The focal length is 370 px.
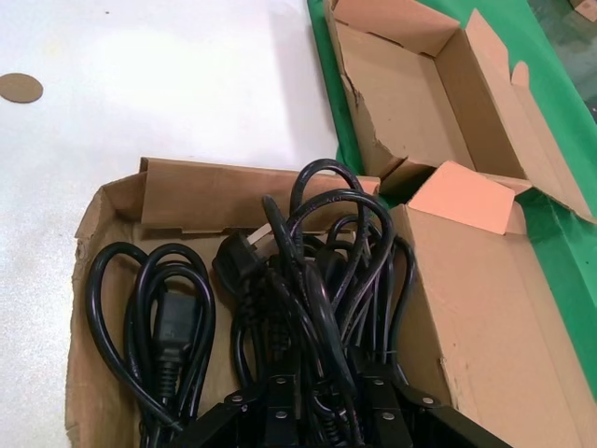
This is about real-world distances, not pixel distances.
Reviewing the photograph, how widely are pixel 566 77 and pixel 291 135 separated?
0.664 metres

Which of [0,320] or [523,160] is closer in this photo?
[0,320]

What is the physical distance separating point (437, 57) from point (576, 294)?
0.346 meters

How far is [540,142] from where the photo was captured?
0.547 metres

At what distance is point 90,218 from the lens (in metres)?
0.191

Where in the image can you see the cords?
(361, 269)

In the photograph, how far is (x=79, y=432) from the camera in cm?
14.9

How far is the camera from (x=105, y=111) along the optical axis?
0.897 feet

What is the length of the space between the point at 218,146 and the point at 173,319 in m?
0.153

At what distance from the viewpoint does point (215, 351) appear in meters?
0.233

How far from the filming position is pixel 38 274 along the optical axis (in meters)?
0.212

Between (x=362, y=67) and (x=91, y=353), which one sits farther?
(x=362, y=67)

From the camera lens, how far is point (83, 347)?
166 mm

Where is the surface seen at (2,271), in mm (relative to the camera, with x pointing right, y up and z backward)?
(-170, -26, -206)

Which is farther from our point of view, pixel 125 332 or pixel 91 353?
pixel 125 332

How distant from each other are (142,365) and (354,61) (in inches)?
14.87

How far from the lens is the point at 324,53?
15.93 inches

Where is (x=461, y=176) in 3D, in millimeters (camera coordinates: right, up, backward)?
(142, 43, -321)
